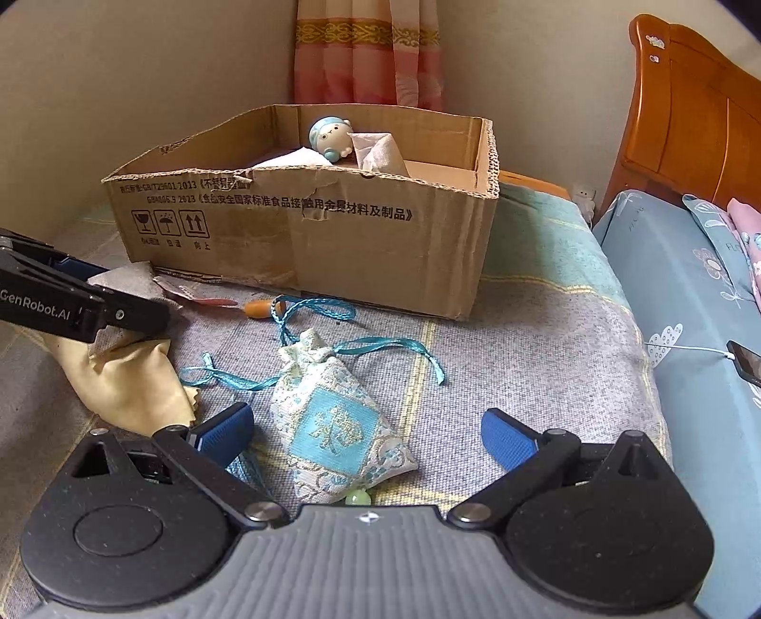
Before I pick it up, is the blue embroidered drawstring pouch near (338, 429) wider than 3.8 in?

no

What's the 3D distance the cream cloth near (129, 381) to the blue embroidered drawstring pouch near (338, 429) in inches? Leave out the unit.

4.2

